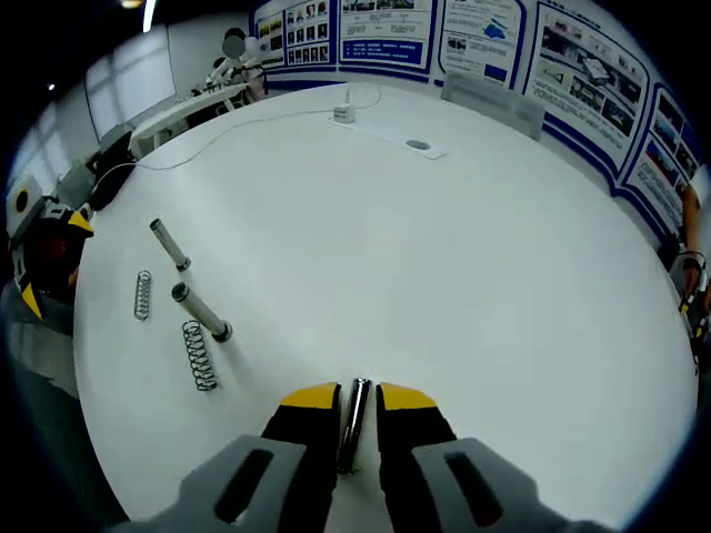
Work out how far pixel column 438, row 235 is from the camera's viewpoint. Use centimeters. Answer: 20.9
Distance, pixel column 306, row 270 to pixel column 438, row 235? Use centimeters. Answer: 12.3
I want to know how far pixel column 306, row 270 is from the camera. Use centimeters. Answer: 18.1
What's the z-distance of pixel column 213, row 264 from the camera? Use centimeters. Answer: 18.2
Can you tell how far pixel column 292, row 267 is from the camera? Use centimeters. Answer: 18.2
Is pixel column 493, row 293 or is pixel column 207, row 149 the farther one from the camera? Answer: pixel column 207, row 149
Camera-to-pixel column 319, row 228 range? Use centimeters. Answer: 20.9
